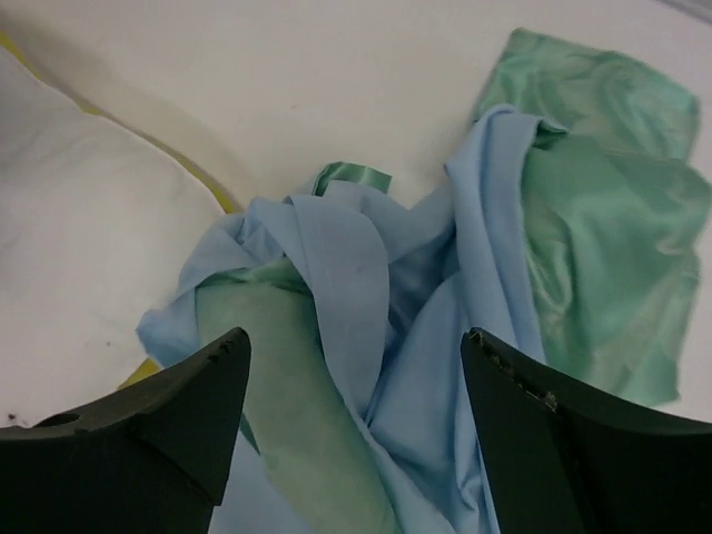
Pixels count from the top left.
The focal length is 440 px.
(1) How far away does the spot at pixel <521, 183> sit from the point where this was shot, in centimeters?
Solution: 22.4
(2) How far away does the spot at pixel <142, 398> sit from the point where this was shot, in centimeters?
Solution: 8.7
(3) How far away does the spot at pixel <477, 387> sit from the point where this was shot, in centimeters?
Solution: 13.0
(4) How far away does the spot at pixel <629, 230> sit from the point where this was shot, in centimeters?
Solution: 20.9
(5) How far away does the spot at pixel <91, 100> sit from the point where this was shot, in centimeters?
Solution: 35.3
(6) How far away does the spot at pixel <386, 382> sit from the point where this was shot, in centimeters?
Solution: 27.0
